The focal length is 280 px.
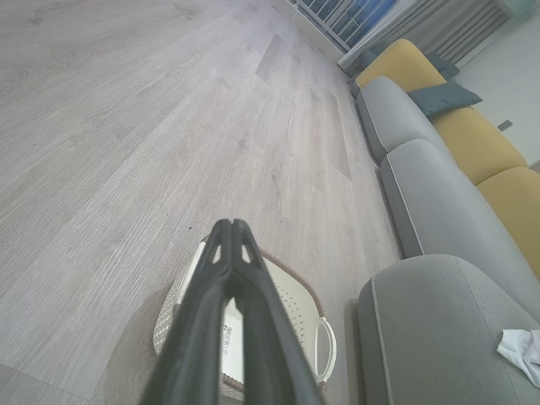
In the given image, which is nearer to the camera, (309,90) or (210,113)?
(210,113)

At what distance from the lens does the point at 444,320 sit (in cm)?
64.3

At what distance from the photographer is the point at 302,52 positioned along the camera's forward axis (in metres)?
2.738

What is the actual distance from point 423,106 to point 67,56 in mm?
2804

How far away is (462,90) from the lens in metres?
2.658

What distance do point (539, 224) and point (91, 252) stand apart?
2105 mm

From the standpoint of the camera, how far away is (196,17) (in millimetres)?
1471

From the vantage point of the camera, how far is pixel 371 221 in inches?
56.09

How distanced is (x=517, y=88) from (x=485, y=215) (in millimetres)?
2230

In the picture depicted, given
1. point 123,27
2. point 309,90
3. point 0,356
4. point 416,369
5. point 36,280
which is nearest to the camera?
point 0,356

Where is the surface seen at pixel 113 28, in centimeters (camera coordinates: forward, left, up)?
(90.2, 56.4, 63.1)

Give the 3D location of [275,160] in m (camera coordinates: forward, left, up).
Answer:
(1.142, -0.020, 0.176)

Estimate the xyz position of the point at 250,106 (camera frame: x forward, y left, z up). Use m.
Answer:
(1.268, 0.097, 0.451)

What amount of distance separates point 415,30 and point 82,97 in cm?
408.5

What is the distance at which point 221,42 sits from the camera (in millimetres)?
1483

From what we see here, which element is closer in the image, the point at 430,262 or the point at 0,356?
the point at 0,356

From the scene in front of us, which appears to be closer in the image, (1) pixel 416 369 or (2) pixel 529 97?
(1) pixel 416 369

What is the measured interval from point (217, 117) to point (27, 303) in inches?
32.63

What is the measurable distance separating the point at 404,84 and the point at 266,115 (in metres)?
2.222

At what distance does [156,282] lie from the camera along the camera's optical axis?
0.535 metres

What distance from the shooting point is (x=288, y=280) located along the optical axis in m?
0.588

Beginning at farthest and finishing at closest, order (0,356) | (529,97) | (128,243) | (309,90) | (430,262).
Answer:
(529,97), (309,90), (430,262), (128,243), (0,356)

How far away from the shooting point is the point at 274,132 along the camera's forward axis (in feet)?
4.220
